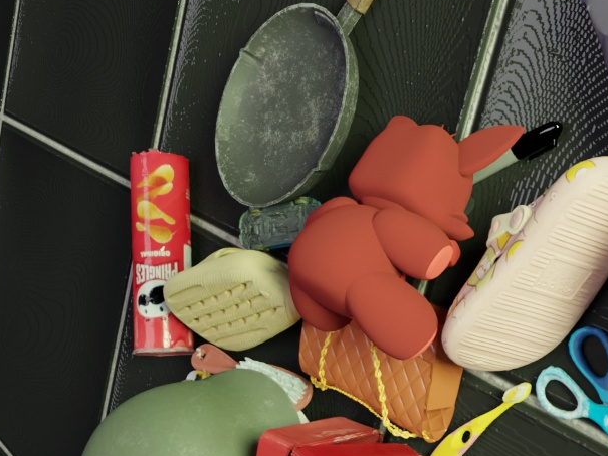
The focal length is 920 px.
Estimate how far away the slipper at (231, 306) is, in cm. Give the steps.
Opposite edges: (182, 323), (286, 265)
Actual size across the line of sight ≈ 11.9 cm
Size in pixels = √((286 − 182)² + (323 − 265)²) = 119 px
Depth = focal length × actual size / size in pixels = 920 × 11.9 / 119 = 92.0 cm
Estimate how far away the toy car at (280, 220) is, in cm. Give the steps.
Opposite edges: (238, 224), (320, 204)
Actual size across the line of sight ≈ 8.6 cm
Size in pixels = √((320 − 238)² + (224 − 204)²) = 84 px
Depth = focal length × actual size / size in pixels = 920 × 8.6 / 84 = 94.2 cm
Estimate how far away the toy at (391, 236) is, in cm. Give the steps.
Opposite edges: (495, 125), (397, 359)
Actual size across the line of sight ≈ 20.4 cm
Size in pixels = √((495 − 397)² + (359 − 125)²) = 254 px
Depth = focal length × actual size / size in pixels = 920 × 20.4 / 254 = 73.9 cm
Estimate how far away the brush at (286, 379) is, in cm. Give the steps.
Opposite edges: (190, 359), (312, 393)
Actual size across the line of sight ≈ 13.1 cm
Size in pixels = √((312 − 190)² + (393 − 359)²) = 127 px
Depth = focal length × actual size / size in pixels = 920 × 13.1 / 127 = 94.9 cm
